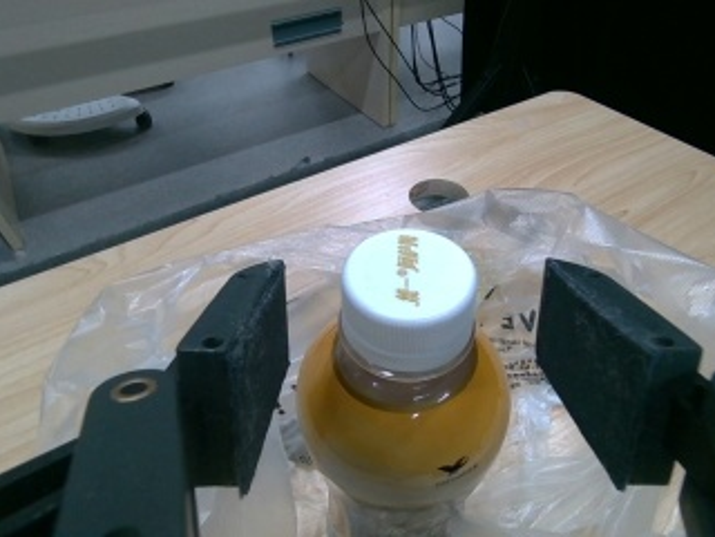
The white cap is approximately 3 cm in width.
